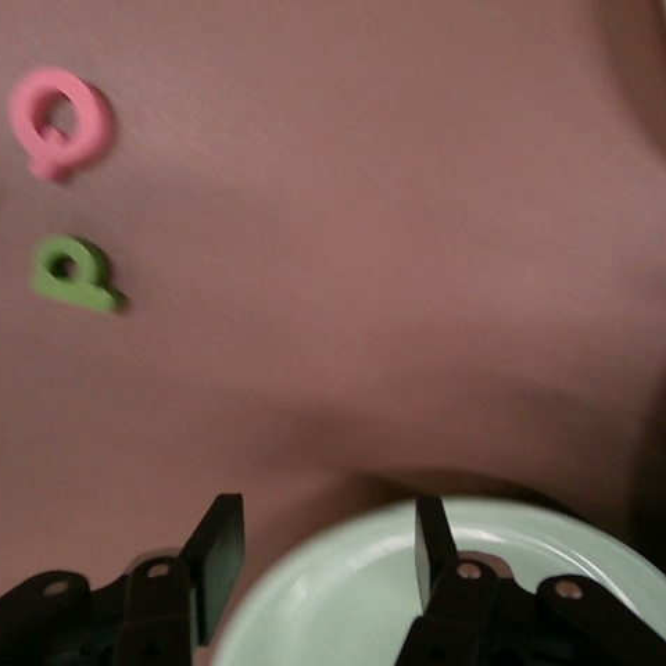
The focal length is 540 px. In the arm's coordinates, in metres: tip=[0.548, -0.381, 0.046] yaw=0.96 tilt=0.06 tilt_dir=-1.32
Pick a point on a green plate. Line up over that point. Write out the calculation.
Green plate: pixel (336, 604)
Going straight down, the gripper lands at: (340, 475)
Gap right in the image: about -0.004 m
Gap up in the image: about -0.054 m
Image right, in the arm's axes = (cos(yaw), sin(yaw)) = (cos(0.96), sin(0.96)) = (0.574, 0.819)
Image up, in the arm's axes = (-sin(yaw), cos(yaw)) = (-0.819, 0.574)
Move = gap right * image right + gap up * image up = -0.004 * (0.574, 0.819) + (-0.054) * (-0.819, 0.574) = (0.042, -0.034) m
Goal = tip + move = (0.548, -0.381) + (0.042, -0.034) = (0.590, -0.415) m
Length of the move = sqrt(0.042^2 + (-0.034)^2) = 0.054 m
Lined up before the move (within 0.02 m)? 0.054 >= 0.02, so no
